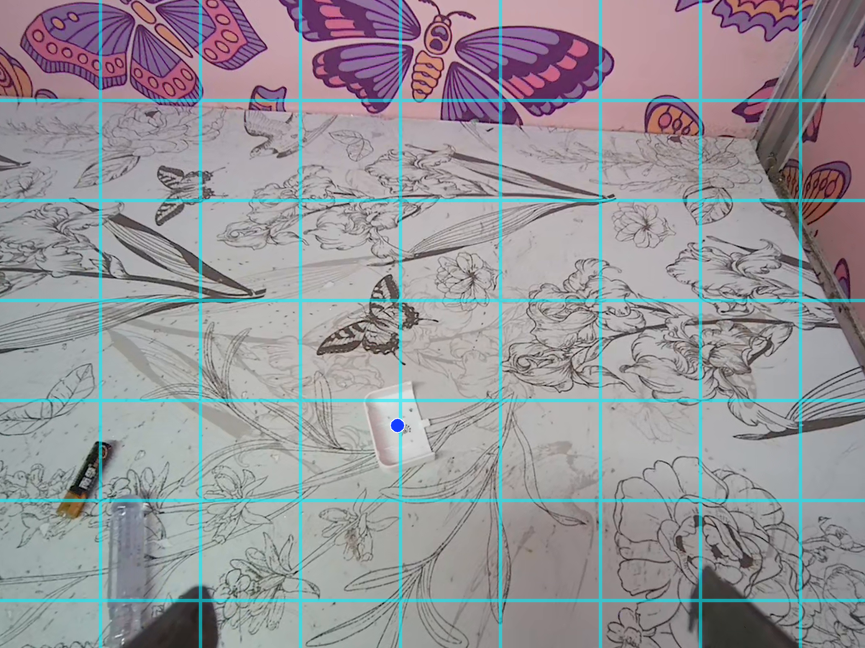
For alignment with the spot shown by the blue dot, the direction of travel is left.
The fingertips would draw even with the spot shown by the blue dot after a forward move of 20 centimetres.
